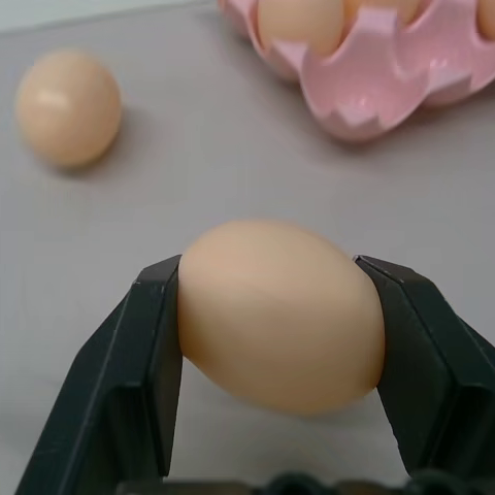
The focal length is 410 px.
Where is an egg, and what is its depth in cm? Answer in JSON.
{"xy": [281, 315], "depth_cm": 7.6}
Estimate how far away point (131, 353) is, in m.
0.065
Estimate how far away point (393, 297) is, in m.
0.078
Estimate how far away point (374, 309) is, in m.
0.080
